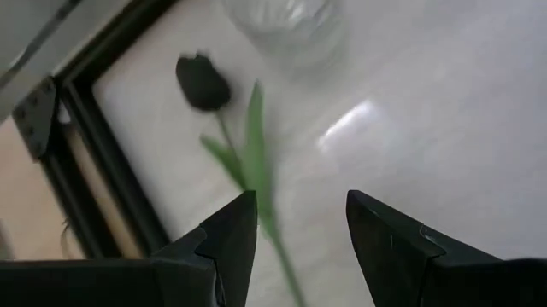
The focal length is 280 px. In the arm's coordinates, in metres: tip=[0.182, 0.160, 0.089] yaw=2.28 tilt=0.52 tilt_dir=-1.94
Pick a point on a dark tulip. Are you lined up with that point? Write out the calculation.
Dark tulip: pixel (202, 83)
Going straight down, the gripper lands at: (325, 195)
Gap right in the image ≈ -0.082 m
Gap up in the image ≈ 0.081 m
Image right, in the arm's axes = (cos(yaw), sin(yaw)) = (cos(2.28), sin(2.28)) = (-0.651, 0.759)
Image up, in the arm's axes = (-sin(yaw), cos(yaw)) = (-0.759, -0.651)
Move = gap right * image right + gap up * image up = -0.082 * (-0.651, 0.759) + 0.081 * (-0.759, -0.651) = (-0.008, -0.115) m
Target = tip + move = (0.182, 0.160) + (-0.008, -0.115) = (0.174, 0.045) m
Distance to move = sqrt((-0.008)^2 + (-0.115)^2) = 0.115 m
Lined up (within 0.02 m)? 0.115 >= 0.02, so no
